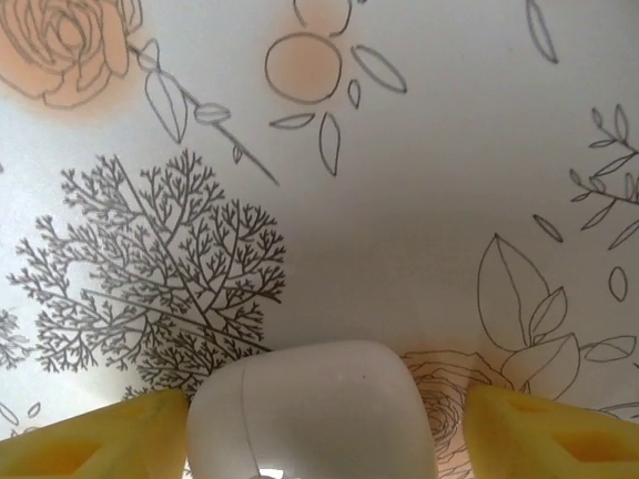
**Please give distance of the charging case near [313, 431] from the point at [302, 135]. Use inches.**
2

**So how far is the point at [382, 54] from the point at [363, 313]? Use inches.**
2

**Next, the distance between the point at [333, 174] and the point at [572, 26]. Use inches.**
2

**Where along the depth axis is the charging case near [313, 431], counting from the camera? Use inches.**
3

**Need depth of the point at [396, 344] from the camera. Use inches.**
3

**The point at [363, 313] — depth? Use inches.**
3

